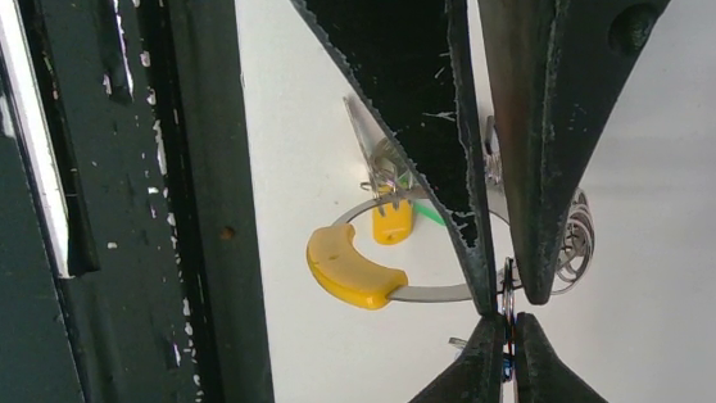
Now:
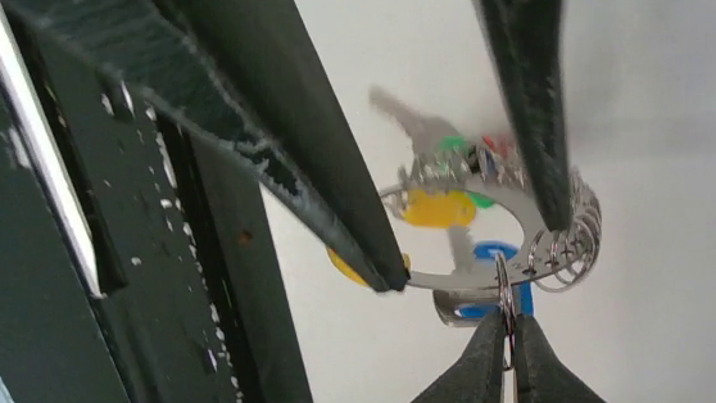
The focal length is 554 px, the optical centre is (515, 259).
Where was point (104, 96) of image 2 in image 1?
[105, 77]
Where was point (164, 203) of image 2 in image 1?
[151, 190]
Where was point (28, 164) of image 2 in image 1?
[13, 135]
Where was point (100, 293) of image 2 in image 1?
[68, 274]
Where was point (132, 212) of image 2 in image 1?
[116, 196]
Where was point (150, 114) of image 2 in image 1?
[151, 100]
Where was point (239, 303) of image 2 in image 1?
[211, 299]
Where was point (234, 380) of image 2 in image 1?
[196, 378]
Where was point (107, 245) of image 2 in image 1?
[83, 226]
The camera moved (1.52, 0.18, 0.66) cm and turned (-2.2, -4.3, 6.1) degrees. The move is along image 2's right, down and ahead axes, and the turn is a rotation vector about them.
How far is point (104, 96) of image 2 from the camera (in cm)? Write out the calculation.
Same point in image 1: (105, 77)
Lens distortion: small
Corrected for the turn = (105, 77) rotated by (2.2, 4.3, -6.1) degrees = (145, 104)
Disparity in x = 145 - 104 = 41 px
Pixels from centre = 145 - 515 = -370 px
Depth = (focal length * move right - pixels from centre * move ahead) / disparity = (554 * 1.52 - (-370) * 0.66) / 41 = (842.08 - (-244.2)) / 41 = 1086.28 / 41 = 26.5 cm
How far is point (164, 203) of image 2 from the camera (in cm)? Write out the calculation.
Same point in image 1: (151, 190)
Lens distortion: small
Corrected for the turn = (151, 190) rotated by (2.2, 4.3, -6.1) degrees = (200, 207)
Disparity in x = 200 - 164 = 36 px
Pixels from centre = 200 - 515 = -315 px
Depth = (focal length * move right - pixels from centre * move ahead) / disparity = (554 * 1.52 - (-315) * 0.66) / 36 = (842.08 - (-207.9)) / 36 = 1049.98 / 36 = 29.2 cm
